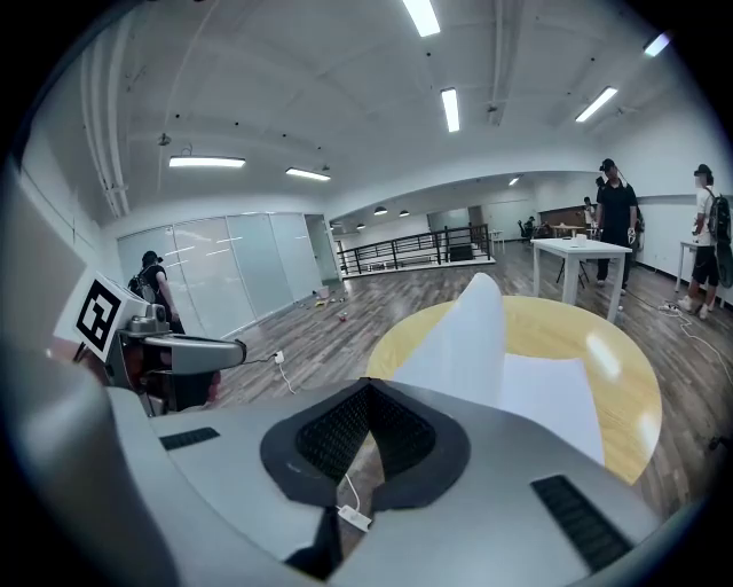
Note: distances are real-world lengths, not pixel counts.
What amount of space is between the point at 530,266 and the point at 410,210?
14.045ft

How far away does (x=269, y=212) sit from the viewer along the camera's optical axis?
3.605 metres

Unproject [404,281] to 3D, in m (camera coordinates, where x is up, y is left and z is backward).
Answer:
(0.354, -0.766, -3.806)

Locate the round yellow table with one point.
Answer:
(624, 345)

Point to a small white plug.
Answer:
[353,517]

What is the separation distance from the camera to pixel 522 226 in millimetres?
4591

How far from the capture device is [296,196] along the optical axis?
4208 mm

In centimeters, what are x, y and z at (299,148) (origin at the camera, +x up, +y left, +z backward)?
(339.8, 162.1, -306.9)

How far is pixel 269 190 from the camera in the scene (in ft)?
11.623

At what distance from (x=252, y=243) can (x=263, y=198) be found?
46.34 inches

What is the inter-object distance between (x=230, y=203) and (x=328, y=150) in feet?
8.525

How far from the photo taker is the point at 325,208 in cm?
505.2

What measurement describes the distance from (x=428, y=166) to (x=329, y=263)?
12.901 feet

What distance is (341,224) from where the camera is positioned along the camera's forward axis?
20.857 feet

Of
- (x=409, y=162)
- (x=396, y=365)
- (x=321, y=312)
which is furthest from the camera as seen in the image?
(x=409, y=162)

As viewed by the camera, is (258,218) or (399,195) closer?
(258,218)

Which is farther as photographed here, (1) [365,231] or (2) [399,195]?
(1) [365,231]

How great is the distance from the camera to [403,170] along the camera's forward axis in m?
3.768

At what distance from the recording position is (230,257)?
2944 millimetres
